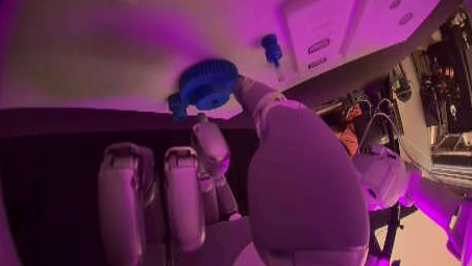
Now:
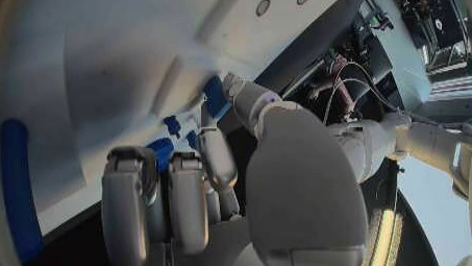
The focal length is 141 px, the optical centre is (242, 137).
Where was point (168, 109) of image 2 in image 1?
[298, 19]
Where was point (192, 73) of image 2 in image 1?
[338, 6]
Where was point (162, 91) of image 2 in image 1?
out of view
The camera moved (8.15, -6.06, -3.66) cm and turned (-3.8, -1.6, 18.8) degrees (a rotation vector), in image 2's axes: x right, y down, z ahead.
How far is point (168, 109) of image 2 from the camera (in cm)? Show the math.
Same point in image 1: (298, 19)
Lens distortion: too large to triangulate
Estimated depth ≈ 11.2 cm
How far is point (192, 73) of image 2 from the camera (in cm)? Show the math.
Same point in image 1: (338, 6)
Lens distortion: too large to triangulate
Estimated depth ≈ 10.0 cm
